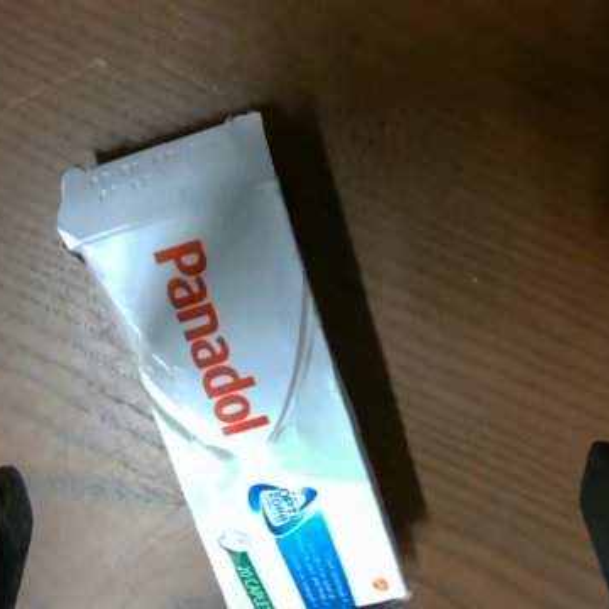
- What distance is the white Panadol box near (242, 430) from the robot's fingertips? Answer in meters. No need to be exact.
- Approximately 0.04 meters.
